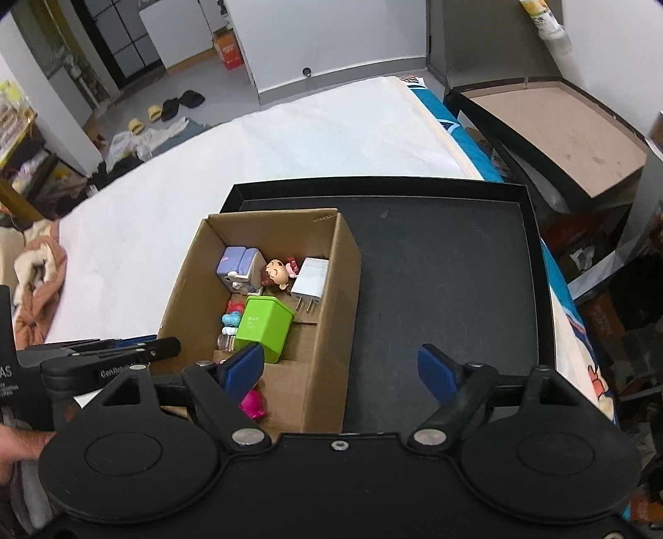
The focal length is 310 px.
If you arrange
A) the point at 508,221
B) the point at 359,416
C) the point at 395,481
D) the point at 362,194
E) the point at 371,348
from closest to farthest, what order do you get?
the point at 395,481 → the point at 359,416 → the point at 371,348 → the point at 508,221 → the point at 362,194

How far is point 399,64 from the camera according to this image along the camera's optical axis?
139.1cm

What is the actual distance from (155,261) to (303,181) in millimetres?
270

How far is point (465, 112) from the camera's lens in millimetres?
515

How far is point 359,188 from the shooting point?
1.342ft

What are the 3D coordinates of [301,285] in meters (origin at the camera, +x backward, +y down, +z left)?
(-0.332, 0.013, 0.043)

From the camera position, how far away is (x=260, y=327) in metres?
0.282

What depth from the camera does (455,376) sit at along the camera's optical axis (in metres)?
0.095

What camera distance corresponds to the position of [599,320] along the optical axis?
56.6 cm

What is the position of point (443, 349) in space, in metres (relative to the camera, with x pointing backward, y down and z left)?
(-0.307, 0.080, -0.109)

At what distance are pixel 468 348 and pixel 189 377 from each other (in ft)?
0.952

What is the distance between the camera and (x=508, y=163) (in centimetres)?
47.7

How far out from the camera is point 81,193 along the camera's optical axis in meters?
1.262

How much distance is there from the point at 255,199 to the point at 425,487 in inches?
18.38

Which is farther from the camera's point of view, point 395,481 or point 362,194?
point 362,194

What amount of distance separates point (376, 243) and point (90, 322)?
0.501 m

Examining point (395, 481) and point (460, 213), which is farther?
point (460, 213)
